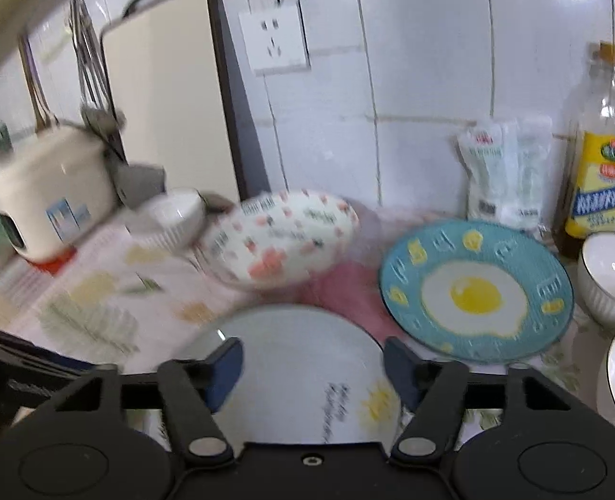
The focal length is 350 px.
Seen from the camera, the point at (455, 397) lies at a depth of 0.072 metres.
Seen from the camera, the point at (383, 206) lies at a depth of 0.501 metres.
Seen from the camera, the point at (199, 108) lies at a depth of 0.480 metres.
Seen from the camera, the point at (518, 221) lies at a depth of 0.369 metres.
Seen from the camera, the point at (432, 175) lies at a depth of 0.446 metres.
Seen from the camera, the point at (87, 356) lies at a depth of 0.352 metres.
